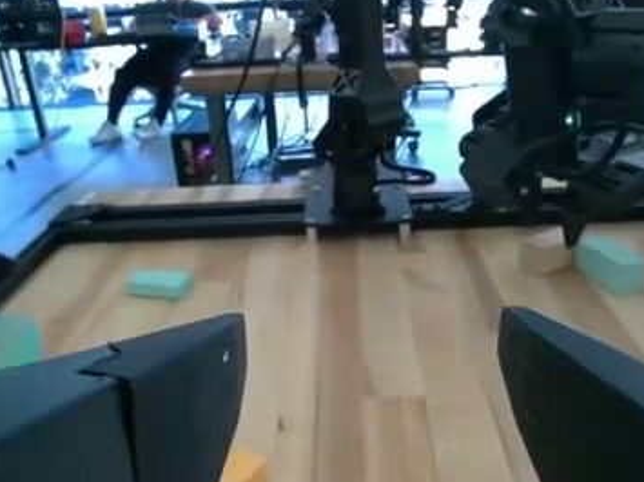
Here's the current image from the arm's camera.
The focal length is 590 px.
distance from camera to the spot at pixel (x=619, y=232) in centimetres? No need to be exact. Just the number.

66

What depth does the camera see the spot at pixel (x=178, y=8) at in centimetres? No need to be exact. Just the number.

404

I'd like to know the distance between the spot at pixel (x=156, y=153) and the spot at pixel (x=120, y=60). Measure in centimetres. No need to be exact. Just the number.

97

